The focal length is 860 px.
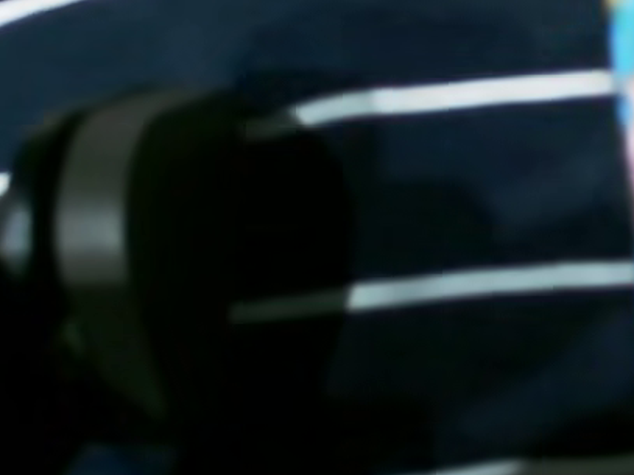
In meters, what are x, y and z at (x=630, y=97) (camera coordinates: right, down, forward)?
(0.045, -0.020, 0.117)

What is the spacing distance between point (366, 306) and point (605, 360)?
35 millimetres

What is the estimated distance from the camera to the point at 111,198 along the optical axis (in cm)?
7.9

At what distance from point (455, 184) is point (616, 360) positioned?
0.112 feet

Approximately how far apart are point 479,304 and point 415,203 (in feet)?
0.057

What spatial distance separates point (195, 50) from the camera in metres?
0.135

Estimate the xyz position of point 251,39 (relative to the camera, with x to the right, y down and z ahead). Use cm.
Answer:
(-0.9, -3.0, 13.2)

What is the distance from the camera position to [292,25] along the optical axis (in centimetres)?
13.0

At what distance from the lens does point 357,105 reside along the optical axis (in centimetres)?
12.7

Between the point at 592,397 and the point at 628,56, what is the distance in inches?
1.94

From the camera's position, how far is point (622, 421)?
4.61 inches

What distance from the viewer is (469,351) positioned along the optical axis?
0.407 ft

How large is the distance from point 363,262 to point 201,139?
0.043 metres

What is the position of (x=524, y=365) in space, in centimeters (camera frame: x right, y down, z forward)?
(3.0, 1.8, 12.2)

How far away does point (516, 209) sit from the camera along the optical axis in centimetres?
12.1

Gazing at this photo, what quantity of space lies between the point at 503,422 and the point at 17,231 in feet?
0.240

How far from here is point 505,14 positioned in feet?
0.395

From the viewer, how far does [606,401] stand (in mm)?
118
